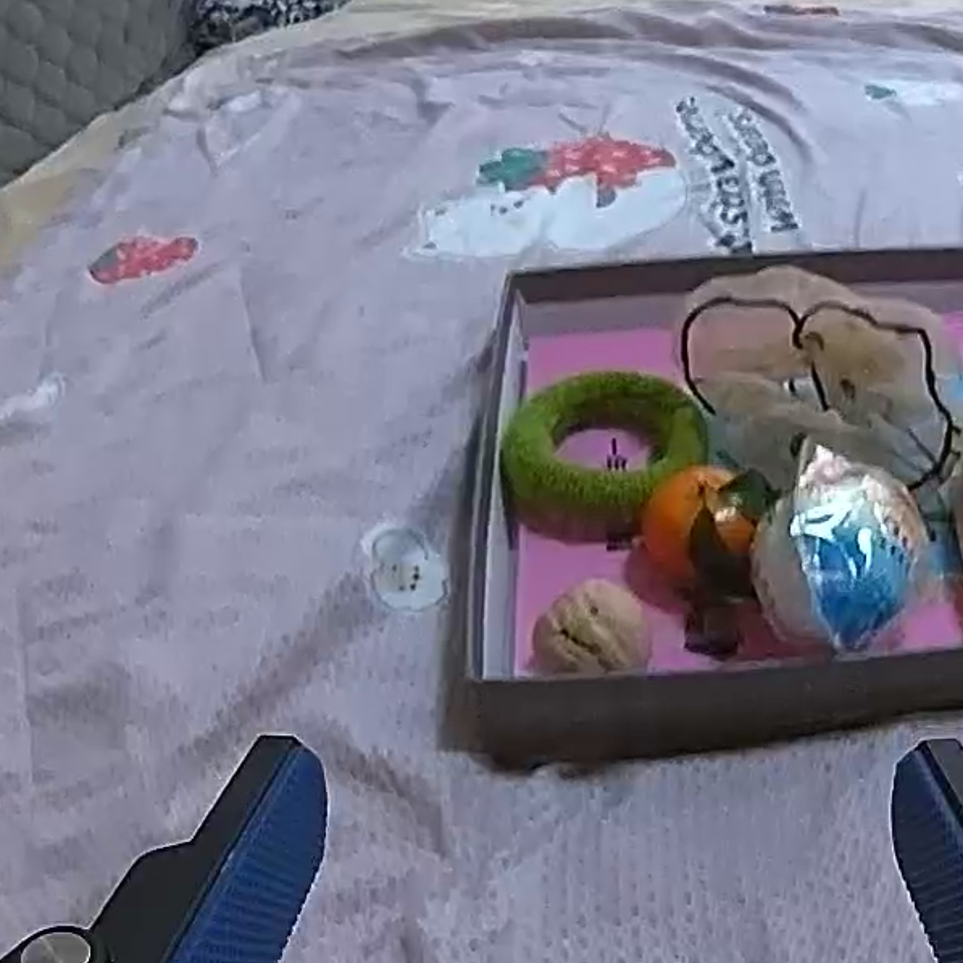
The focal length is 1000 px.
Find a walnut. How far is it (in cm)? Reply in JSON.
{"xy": [589, 628], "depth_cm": 27.1}
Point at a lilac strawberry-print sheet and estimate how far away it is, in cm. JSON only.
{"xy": [249, 610], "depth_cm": 30.7}
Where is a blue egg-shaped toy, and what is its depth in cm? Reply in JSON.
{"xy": [839, 549], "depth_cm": 25.5}
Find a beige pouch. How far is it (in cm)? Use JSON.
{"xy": [821, 362], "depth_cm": 34.2}
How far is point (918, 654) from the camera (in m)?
0.252
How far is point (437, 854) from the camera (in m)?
0.241
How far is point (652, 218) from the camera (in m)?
0.516
